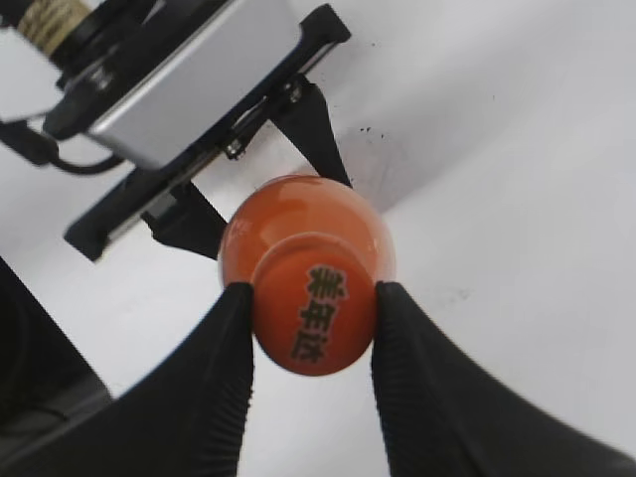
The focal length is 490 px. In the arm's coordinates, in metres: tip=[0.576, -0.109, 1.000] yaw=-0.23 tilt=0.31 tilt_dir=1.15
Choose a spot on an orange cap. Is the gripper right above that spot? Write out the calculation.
Orange cap: at (312, 312)
Going straight down, the gripper lands at: (315, 323)
Offset right in the picture ≈ -0.002 m
Offset up in the picture ≈ 0.007 m
Picture right, in the arm's axes = (cos(yaw), sin(yaw)) = (cos(-0.23), sin(-0.23)) = (0.974, -0.228)
Picture up, in the arm's axes = (-sin(yaw), cos(yaw)) = (0.228, 0.974)
Move = offset right × picture right + offset up × picture up = -0.002 × (0.974, -0.228) + 0.007 × (0.228, 0.974) = (0.000, 0.007) m
New position = tip + move = (0.576, -0.109) + (0.000, 0.007) = (0.576, -0.102) m
Length of the move = √(0.000² + 0.007²) = 0.007 m
Lined up (within 0.02 m)? 0.007 < 0.02, so yes
